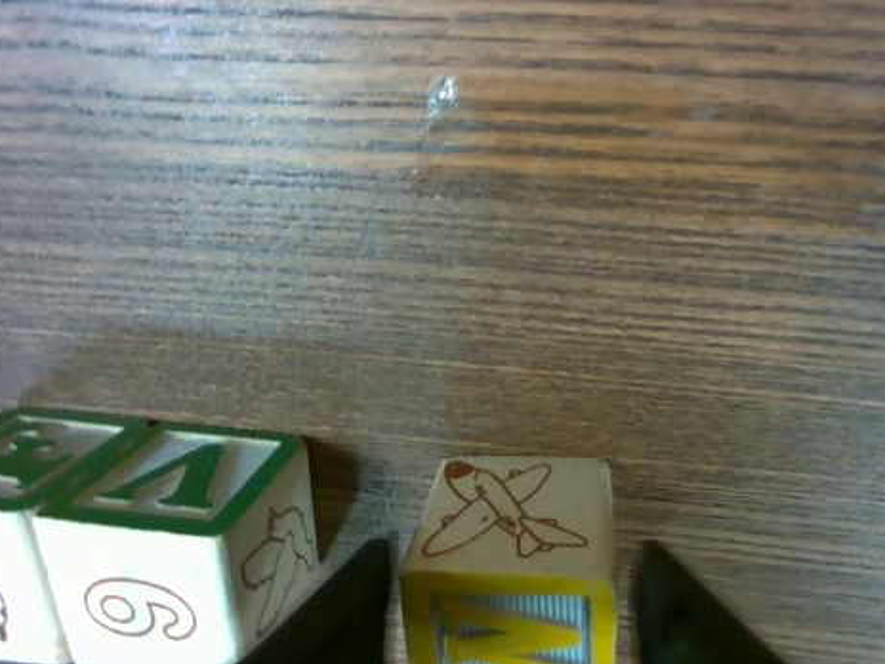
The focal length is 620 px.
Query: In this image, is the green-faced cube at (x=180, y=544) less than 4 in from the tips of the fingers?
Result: Yes.
